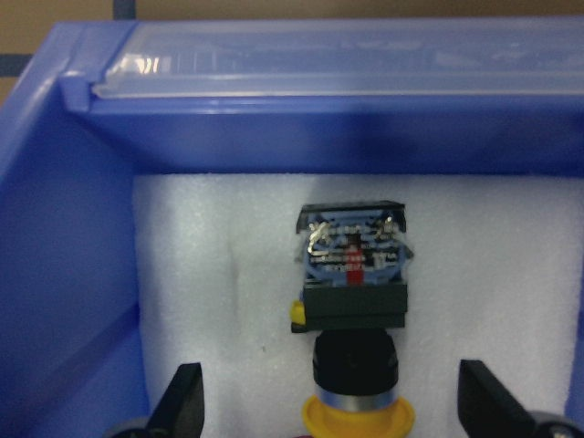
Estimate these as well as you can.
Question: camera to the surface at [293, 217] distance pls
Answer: Approximately 16.3 centimetres

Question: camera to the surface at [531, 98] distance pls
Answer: Approximately 11.9 centimetres

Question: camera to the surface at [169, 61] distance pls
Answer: Approximately 12.9 centimetres

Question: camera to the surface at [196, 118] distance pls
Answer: Approximately 12.6 centimetres

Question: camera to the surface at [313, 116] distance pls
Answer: Approximately 12.5 centimetres

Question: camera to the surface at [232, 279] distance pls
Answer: Approximately 16.6 centimetres

